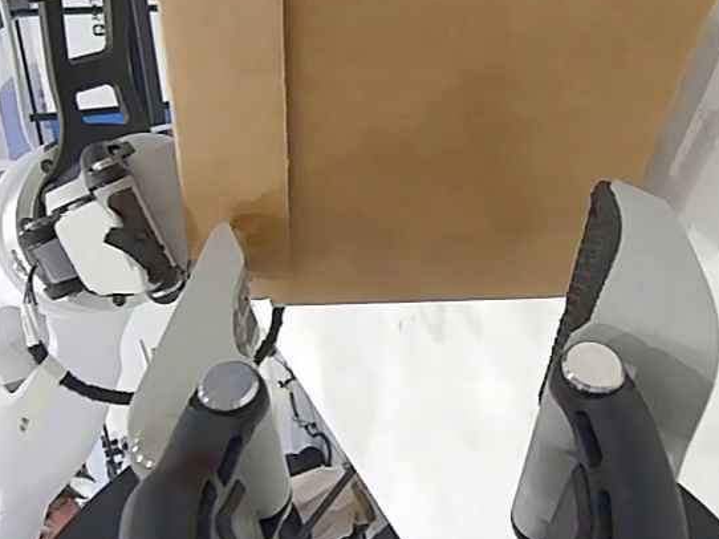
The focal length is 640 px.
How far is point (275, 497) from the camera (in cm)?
8.5
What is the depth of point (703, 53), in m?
0.14
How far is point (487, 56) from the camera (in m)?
0.12
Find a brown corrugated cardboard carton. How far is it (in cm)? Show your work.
Position in the image: (413, 65)
Edges: (166, 58), (660, 124)
Span in pixels = sqrt((660 - 166)**2 + (124 - 58)**2) = 498 px
Real span ~ 9.7 cm
Distance from the camera = focal length * real span / span in pixels = 640 * 9.7 / 498 = 12.5 cm
